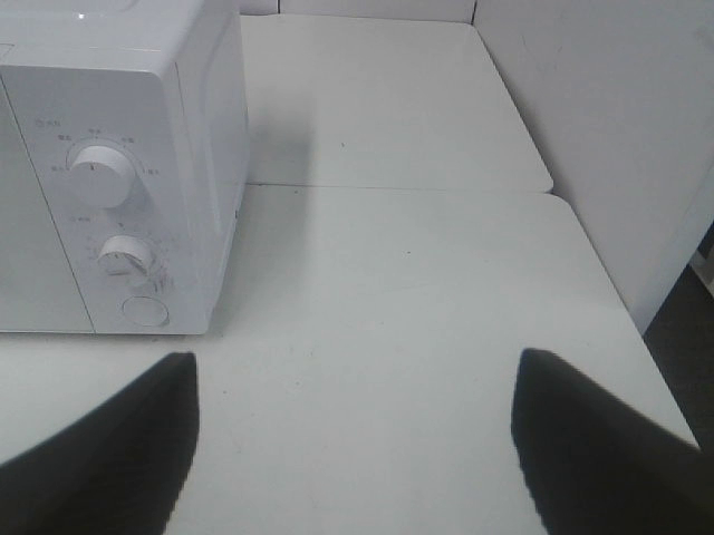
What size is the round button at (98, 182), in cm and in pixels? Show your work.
True size ≈ 4.0 cm
Edge pixels: (89, 204), (113, 148)
Size in the image = sqrt((113 - 89)^2 + (204 - 148)^2) = 61 px
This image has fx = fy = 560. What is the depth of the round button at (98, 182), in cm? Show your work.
Distance from the camera = focal length * true size / size in the image = 560 * 4.0 / 61 = 36.7 cm
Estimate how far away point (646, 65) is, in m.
0.53
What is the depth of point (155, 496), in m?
0.10
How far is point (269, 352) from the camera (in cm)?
48.9
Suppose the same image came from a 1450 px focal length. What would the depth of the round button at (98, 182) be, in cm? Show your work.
Distance from the camera = focal length * true size / size in the image = 1450 * 4.0 / 61 = 95.1 cm
